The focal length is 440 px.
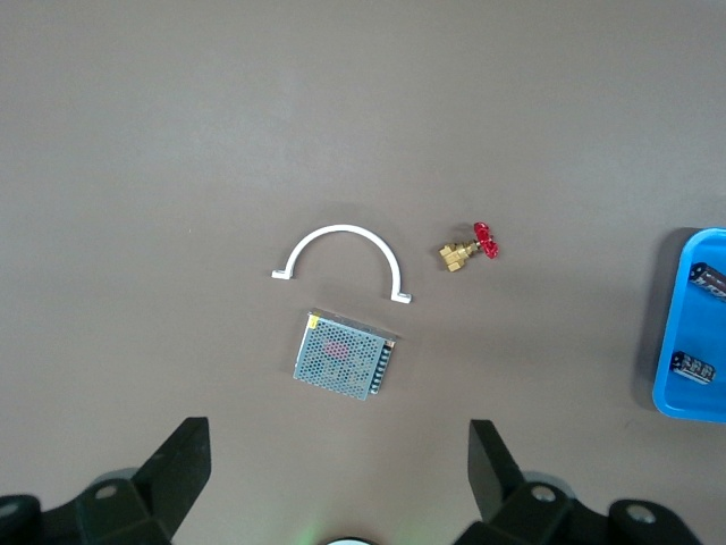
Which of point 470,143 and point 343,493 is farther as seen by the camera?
point 343,493

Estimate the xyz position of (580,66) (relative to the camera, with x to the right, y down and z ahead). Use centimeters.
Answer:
(27.8, -27.4, 56.7)

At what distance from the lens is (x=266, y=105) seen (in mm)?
606

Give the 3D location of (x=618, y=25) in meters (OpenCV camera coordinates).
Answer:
(0.322, -0.321, 0.556)

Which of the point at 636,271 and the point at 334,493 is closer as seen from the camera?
the point at 636,271

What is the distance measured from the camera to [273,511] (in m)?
0.710

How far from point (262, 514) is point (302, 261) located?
0.424 metres

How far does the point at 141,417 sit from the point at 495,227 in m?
0.622

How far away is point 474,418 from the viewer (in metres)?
0.658

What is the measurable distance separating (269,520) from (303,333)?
0.325 meters

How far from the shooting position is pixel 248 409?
26.95 inches

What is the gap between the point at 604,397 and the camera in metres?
0.638

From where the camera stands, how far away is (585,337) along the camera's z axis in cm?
62.5

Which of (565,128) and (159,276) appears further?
(159,276)

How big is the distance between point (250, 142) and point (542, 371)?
1.748ft

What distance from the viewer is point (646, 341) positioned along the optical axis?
619 millimetres

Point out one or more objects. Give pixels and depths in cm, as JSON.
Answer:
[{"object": "red-handled brass valve", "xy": [470, 246], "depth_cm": 59.2}, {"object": "white curved clamp", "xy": [343, 228], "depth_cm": 60.4}, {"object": "metal power supply", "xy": [340, 355], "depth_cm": 62.5}]

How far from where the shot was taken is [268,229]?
635 mm
